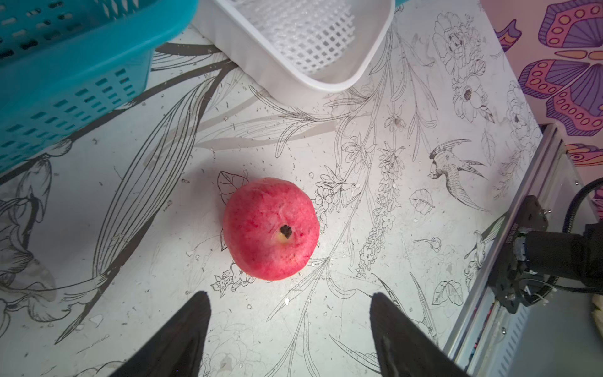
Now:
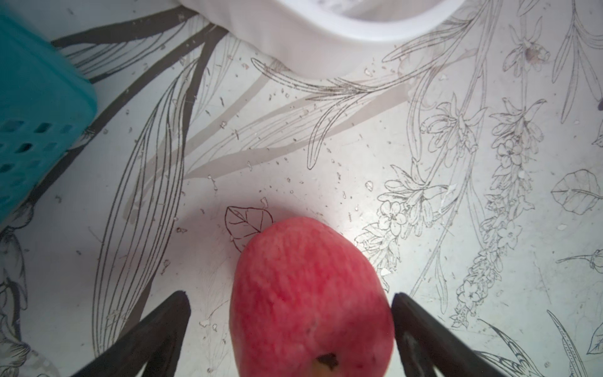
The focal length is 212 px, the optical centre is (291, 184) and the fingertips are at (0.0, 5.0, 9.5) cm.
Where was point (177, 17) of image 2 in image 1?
[207, 50]
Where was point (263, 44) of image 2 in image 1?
[260, 78]
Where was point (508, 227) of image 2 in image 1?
[388, 215]
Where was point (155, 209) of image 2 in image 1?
[169, 163]
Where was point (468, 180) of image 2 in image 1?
[366, 183]
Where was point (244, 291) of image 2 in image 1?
[243, 198]
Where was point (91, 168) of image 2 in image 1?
[127, 125]
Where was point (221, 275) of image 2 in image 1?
[209, 218]
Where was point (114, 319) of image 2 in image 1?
[117, 241]
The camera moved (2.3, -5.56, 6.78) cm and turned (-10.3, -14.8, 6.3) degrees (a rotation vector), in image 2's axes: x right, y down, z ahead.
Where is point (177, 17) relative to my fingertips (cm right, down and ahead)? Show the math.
Match in image 1: (207, 50)
Lens distortion: small
With the camera's turn undone = (207, 50) rotated by (10.3, 14.8, -6.3) degrees = (242, 12)
Parallax in x = 242 - 177 = 65 px
Pixels from centre = 242 - 291 = -49 px
Depth = (focal length * move right - pixels from centre * move ahead) / parallax = (212 * 2.3 - (-49) * 6.78) / 65 = (487.6 - (-332.22)) / 65 = 819.82 / 65 = 12.6 cm
Right of the camera: about -6.8 cm
Down from the camera: about -9.4 cm
Offset = (right, down, depth) - fingertips = (-6.8, -9.4, 12.6) - (0.0, 5.0, 9.5) = (-6.8, -14.4, 3.1) cm
If I closed now, would that point be between the fingertips? no
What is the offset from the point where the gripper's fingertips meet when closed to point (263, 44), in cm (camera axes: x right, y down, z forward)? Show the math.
Match in image 1: (260, 78)
Lens distortion: small
With the camera's turn undone = (260, 78) rotated by (10.3, 14.8, -6.3) degrees = (300, 28)
Parallax in x = 300 - 263 = 37 px
Pixels from centre = 300 - 291 = 9 px
Depth = (focal length * move right - pixels from centre * move ahead) / parallax = (212 * 2.3 - 9 * 6.78) / 37 = (487.6 - 61.02) / 37 = 426.58 / 37 = 11.5 cm
Right of the camera: about -1.5 cm
Down from the camera: about -7.2 cm
Offset = (right, down, depth) - fingertips = (-1.5, -7.2, 11.5) - (0.0, 5.0, 9.5) = (-1.5, -12.2, 2.0) cm
If I closed now, would that point be between the fingertips? no
